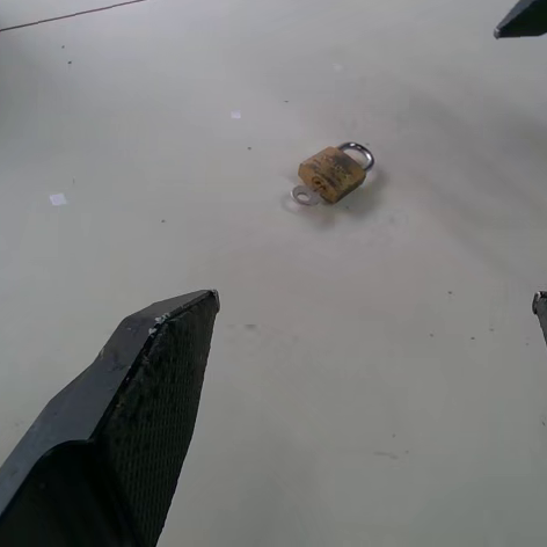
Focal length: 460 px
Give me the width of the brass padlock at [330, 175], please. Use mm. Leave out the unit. 25
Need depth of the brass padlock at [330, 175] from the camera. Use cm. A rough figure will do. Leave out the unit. 21
